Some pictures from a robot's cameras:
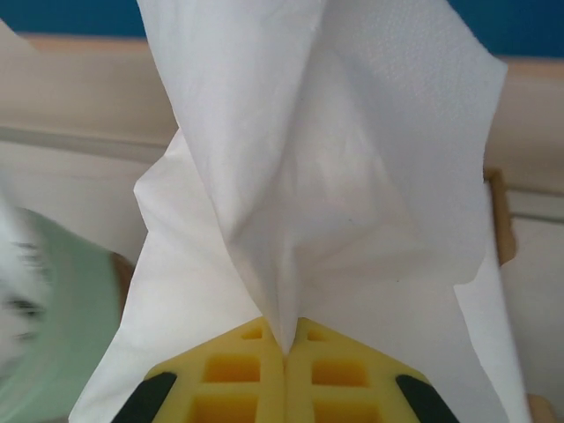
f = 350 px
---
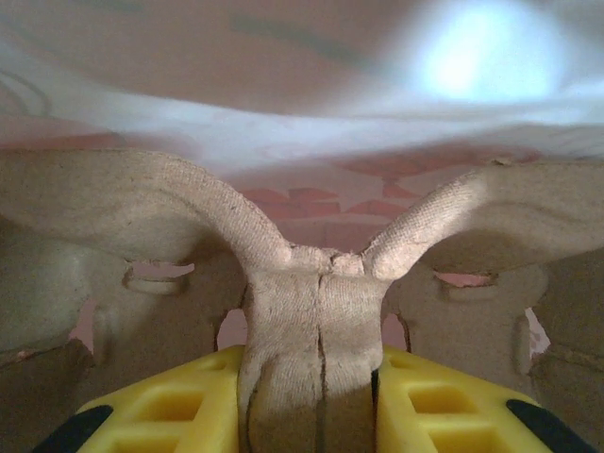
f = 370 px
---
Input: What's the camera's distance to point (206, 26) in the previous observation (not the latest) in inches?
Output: Somewhere near 4.3in.
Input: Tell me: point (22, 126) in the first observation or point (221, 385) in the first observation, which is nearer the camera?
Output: Point (221, 385) in the first observation is closer to the camera.
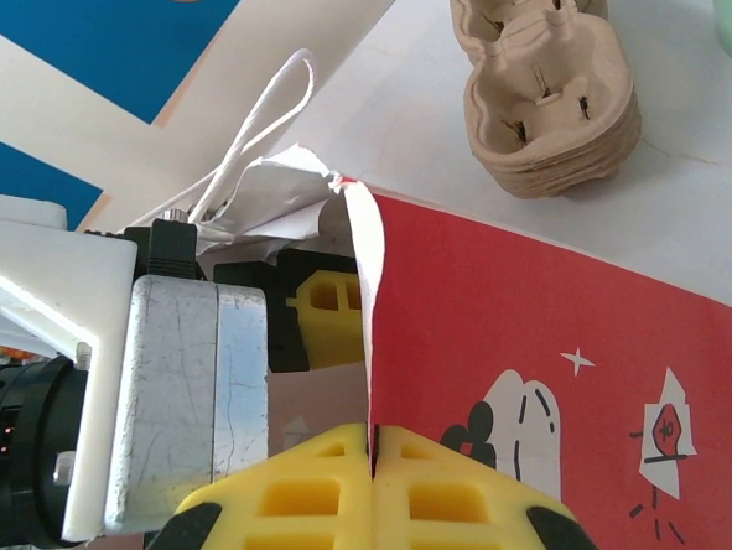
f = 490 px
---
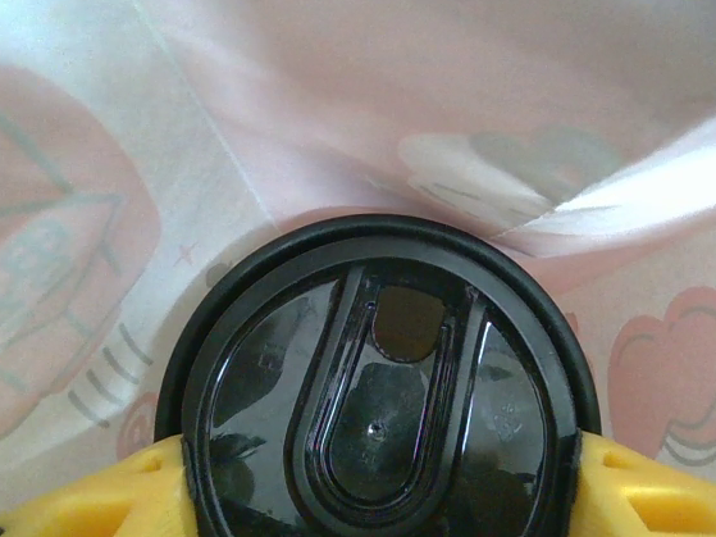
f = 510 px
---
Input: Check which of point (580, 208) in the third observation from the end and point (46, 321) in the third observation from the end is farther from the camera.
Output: My answer is point (46, 321) in the third observation from the end.
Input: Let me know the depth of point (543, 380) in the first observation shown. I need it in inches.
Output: 9.2in, roughly.
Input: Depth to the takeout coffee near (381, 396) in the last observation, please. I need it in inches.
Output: 3.4in or so.
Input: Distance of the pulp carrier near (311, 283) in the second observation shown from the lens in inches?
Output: Around 2.9in.
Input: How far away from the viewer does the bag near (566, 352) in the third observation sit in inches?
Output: Depth: 5.8in.
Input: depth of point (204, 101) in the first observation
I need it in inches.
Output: Maybe 4.1in.
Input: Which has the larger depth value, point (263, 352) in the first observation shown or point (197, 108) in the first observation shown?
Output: Point (197, 108) in the first observation shown, by depth.
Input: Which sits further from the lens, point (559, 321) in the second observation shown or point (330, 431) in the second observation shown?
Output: That would be point (559, 321) in the second observation shown.
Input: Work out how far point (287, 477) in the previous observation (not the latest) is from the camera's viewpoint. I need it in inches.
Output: It's 2.8in away.
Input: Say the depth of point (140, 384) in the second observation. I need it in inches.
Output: 2.8in.
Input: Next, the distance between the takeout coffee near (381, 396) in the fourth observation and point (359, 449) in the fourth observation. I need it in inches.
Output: ~0.4in
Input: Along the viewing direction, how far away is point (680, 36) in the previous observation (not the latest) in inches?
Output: Roughly 14.7in from the viewpoint.
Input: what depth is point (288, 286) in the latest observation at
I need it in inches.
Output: 3.5in or so.
